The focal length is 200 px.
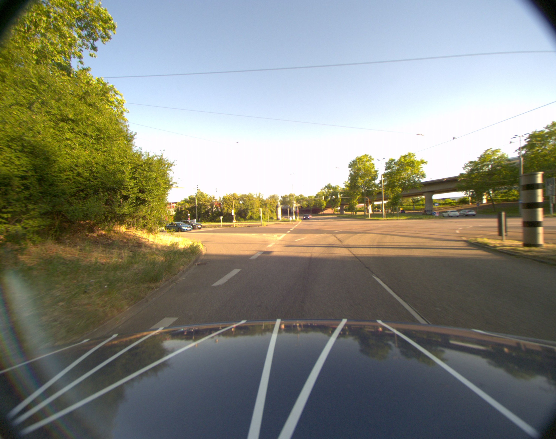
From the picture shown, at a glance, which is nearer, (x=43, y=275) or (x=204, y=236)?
(x=43, y=275)

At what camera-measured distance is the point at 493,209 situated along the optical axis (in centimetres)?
5356

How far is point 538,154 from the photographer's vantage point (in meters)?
38.8

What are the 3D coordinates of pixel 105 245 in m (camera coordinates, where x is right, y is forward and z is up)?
(-6.93, 7.80, -0.94)

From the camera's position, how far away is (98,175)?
20.1 ft

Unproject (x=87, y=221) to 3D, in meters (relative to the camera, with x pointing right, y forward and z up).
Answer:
(-5.74, 5.86, 0.00)

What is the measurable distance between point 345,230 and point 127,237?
16.5 metres

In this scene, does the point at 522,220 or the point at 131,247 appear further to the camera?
the point at 131,247

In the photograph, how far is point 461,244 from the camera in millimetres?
8346

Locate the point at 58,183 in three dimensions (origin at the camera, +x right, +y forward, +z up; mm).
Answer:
(-5969, 5294, 1031)

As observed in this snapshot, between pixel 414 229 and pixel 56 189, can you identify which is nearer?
pixel 56 189

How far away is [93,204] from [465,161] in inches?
3162

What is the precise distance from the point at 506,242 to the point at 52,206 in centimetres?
1506

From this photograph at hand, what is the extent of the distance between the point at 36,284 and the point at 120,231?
7.76 m

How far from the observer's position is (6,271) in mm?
4252

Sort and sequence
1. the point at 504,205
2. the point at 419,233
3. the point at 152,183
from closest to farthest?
the point at 152,183, the point at 419,233, the point at 504,205

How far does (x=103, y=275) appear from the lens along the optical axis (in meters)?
4.87

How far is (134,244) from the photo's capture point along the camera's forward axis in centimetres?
910

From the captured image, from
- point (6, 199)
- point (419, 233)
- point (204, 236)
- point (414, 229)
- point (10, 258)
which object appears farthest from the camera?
point (204, 236)

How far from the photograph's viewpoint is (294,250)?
9.35m

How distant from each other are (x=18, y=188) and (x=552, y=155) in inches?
2681

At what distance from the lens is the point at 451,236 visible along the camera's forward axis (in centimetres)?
1064

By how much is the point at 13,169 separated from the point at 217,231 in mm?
21834
